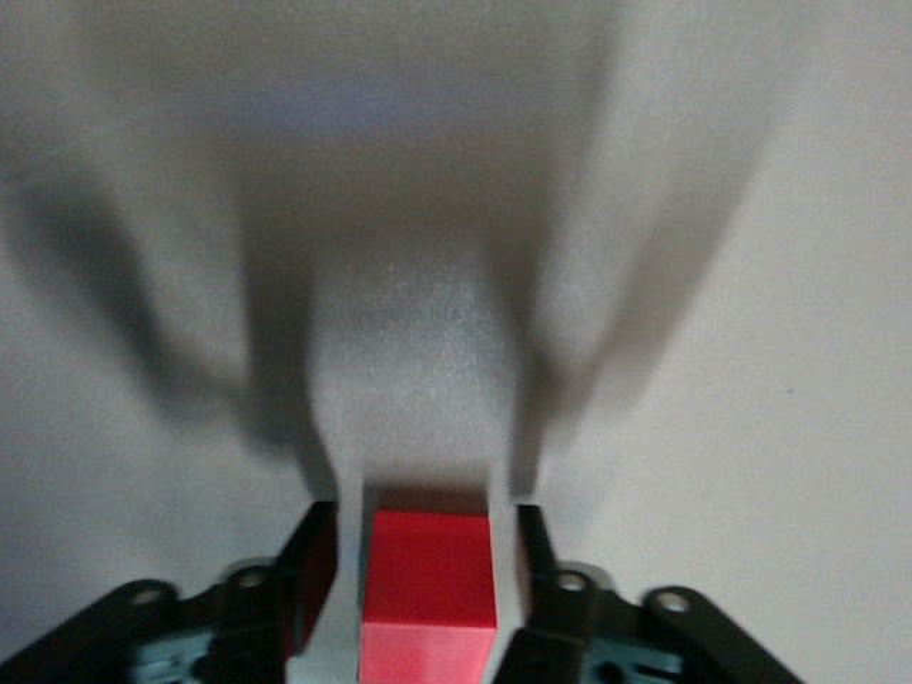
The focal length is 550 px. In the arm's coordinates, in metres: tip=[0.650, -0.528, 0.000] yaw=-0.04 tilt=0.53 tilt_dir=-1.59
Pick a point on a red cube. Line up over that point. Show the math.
Red cube: at (428, 584)
Going straight down, the gripper lands at: (426, 544)
Gap right in the picture ~ 0.003 m
Gap up in the picture ~ 0.024 m, after correcting for the viewing angle (in raw pixels, the point is below the landing spot)
Picture right, in the arm's axes = (cos(yaw), sin(yaw)) = (cos(-0.04), sin(-0.04)) = (0.999, -0.040)
Picture up, in the arm's axes = (-sin(yaw), cos(yaw)) = (0.040, 0.999)
Move = gap right * picture right + gap up * picture up = 0.003 * (0.999, -0.040) + 0.024 * (0.040, 0.999) = (0.004, 0.024) m
New position = tip + move = (0.650, -0.528) + (0.004, 0.024) = (0.654, -0.504) m
Length of the move = sqrt(0.004**2 + 0.024**2) = 0.024 m
Lined up before the move (within 0.02 m)? 0.024 >= 0.02, so no
